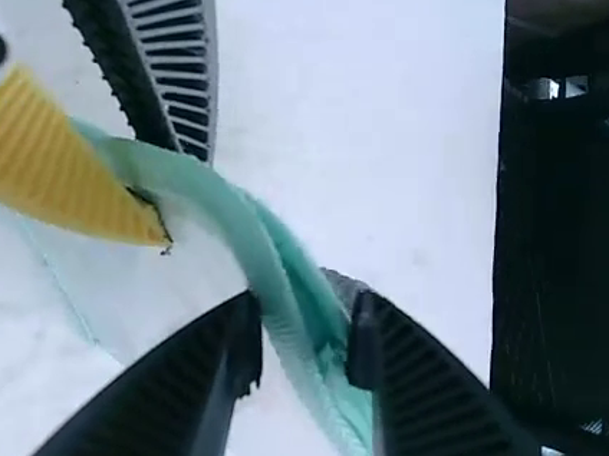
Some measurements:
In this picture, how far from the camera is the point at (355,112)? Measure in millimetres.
Approx. 413 mm
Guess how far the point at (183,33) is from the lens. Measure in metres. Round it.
Approx. 0.15 m
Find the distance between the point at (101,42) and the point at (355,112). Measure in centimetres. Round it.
Approx. 28 cm
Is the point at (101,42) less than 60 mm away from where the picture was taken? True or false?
False
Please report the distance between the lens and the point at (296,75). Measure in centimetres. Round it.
Approx. 38 cm
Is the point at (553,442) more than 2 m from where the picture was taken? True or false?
False
